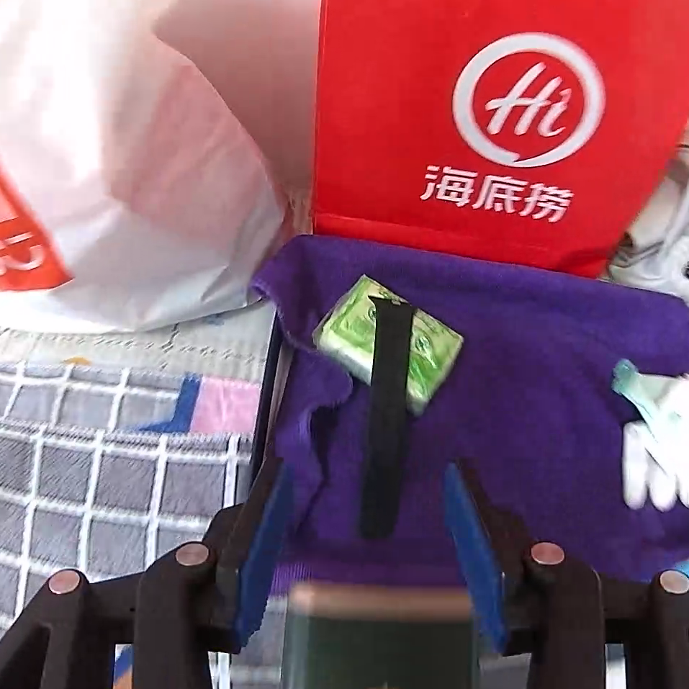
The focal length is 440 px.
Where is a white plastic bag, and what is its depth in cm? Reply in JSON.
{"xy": [73, 96], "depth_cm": 11.3}
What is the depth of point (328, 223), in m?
0.28
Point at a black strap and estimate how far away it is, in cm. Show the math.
Location: (386, 428)
Opposite edges: (379, 539), (398, 304)
Apparent size = √((398 - 379)² + (539 - 304)²) = 236 px
Actual size ≈ 13.4 cm
Distance = focal length · actual size / apparent size = 440 · 13.4 / 236 = 25.0 cm
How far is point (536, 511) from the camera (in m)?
0.24
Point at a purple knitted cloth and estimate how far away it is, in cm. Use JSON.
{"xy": [534, 377], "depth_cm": 28.7}
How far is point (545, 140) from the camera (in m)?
0.22
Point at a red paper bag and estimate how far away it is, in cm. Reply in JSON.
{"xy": [491, 75], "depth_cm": 18.7}
